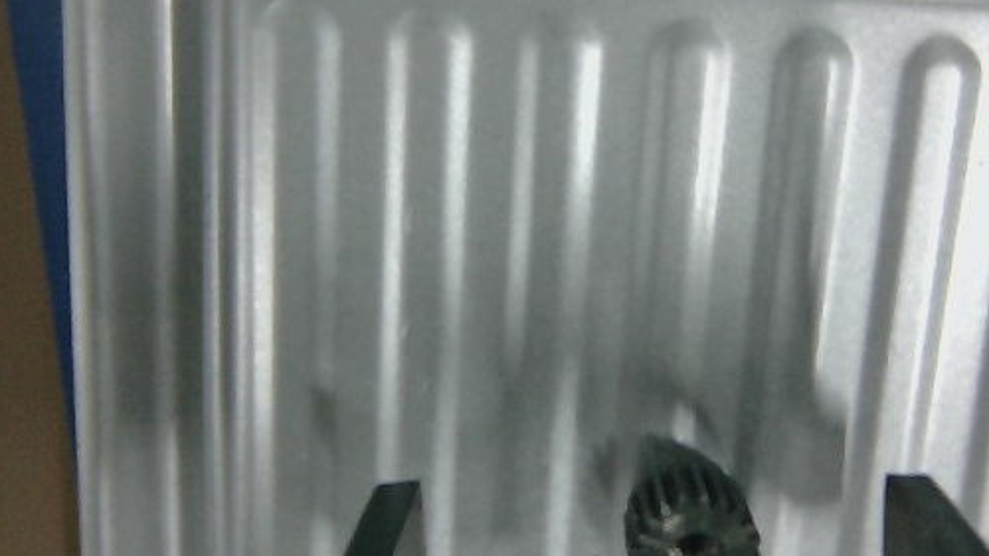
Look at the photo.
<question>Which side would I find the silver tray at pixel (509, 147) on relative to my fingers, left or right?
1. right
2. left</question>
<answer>2.</answer>
